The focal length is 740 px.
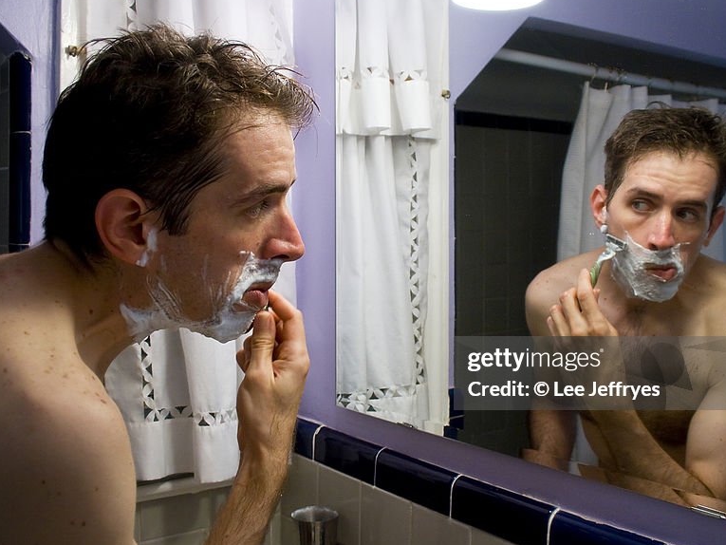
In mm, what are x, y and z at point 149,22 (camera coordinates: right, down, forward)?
(-362, -424, 1245)

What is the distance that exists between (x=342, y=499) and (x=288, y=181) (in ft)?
2.13

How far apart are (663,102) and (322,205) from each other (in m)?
0.75

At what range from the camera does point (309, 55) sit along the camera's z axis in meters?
1.43

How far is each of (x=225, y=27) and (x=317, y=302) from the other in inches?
21.0

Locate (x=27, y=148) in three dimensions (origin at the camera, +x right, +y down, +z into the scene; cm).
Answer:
(-56, -21, 123)

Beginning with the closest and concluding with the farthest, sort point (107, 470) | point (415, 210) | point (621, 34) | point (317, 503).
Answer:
point (107, 470) < point (621, 34) < point (415, 210) < point (317, 503)

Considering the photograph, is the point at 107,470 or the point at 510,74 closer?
the point at 107,470

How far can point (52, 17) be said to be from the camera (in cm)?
123

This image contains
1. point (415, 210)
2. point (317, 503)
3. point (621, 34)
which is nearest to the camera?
point (621, 34)

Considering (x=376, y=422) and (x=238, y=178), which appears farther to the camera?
(x=376, y=422)

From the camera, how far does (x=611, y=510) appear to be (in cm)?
87

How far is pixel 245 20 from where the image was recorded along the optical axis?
1.34m

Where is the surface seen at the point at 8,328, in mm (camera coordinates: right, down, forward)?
(-329, 52, 684)

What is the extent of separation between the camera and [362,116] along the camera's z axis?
1.24 metres

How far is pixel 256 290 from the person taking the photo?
36.0 inches

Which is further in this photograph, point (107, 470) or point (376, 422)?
point (376, 422)

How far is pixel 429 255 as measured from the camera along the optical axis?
3.62 ft

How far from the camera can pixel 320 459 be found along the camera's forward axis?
134 centimetres

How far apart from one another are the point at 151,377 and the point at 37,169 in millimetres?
401

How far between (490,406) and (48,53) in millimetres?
916

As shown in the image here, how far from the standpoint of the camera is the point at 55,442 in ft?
2.04

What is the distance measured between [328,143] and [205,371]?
47 centimetres
